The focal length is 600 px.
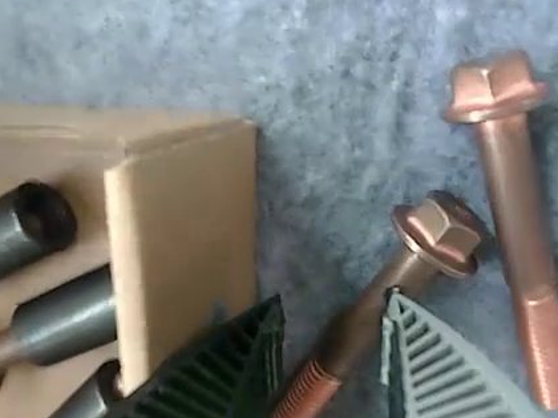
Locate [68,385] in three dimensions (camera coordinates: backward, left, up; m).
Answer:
(-0.165, 0.057, -0.048)

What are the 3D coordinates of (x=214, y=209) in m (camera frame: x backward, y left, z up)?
(-0.115, 0.012, 0.000)

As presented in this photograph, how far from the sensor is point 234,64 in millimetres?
132

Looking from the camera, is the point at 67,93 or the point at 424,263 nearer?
the point at 424,263

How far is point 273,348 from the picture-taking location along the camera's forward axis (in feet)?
0.394

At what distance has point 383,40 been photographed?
0.121 metres

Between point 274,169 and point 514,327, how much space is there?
6.3 centimetres

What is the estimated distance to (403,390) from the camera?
92mm

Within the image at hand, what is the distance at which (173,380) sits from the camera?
0.097m

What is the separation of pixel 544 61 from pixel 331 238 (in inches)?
2.23

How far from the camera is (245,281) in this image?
135 millimetres

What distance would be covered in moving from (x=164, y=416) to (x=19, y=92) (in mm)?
93

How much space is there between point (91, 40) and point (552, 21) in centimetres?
9.8

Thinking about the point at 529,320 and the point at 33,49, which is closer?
the point at 529,320

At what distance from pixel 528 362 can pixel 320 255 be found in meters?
0.050

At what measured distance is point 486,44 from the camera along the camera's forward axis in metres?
0.116

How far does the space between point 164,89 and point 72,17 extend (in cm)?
2.6

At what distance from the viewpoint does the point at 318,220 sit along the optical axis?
0.135 m

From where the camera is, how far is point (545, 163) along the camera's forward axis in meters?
0.117

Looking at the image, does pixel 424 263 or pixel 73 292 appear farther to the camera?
pixel 73 292

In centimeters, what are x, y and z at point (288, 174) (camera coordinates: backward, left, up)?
(-13.4, -0.2, 0.8)
